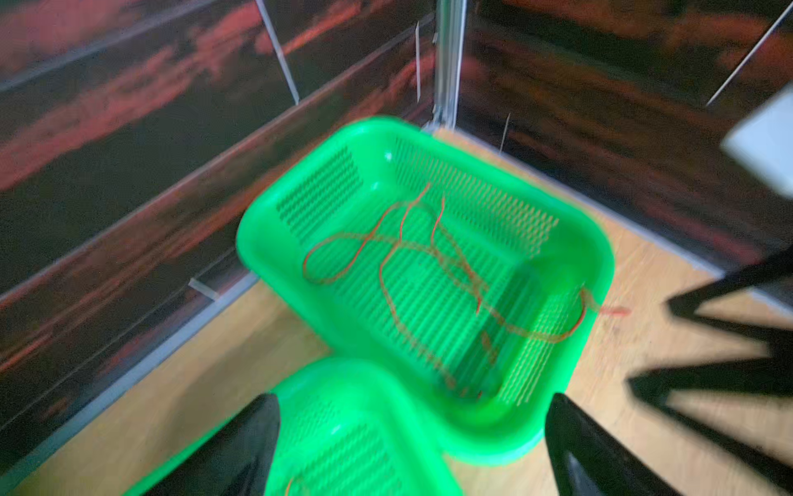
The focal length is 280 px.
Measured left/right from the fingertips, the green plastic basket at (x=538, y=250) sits 6 inches to the right.
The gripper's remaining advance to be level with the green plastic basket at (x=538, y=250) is 10 inches.
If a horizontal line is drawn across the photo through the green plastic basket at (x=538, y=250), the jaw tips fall below it.
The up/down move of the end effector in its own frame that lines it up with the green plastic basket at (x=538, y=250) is 3 inches down.
